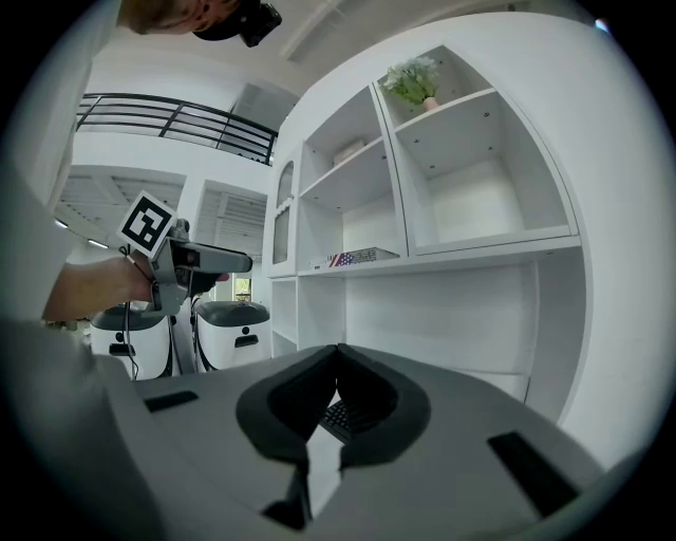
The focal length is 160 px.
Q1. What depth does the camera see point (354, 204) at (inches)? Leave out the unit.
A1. 26.3

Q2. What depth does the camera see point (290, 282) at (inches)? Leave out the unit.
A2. 32.5

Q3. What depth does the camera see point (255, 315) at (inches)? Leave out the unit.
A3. 39.9

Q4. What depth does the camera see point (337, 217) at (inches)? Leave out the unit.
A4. 28.9

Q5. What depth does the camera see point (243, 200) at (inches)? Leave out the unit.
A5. 77.0

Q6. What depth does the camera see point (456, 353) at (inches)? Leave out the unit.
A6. 14.7

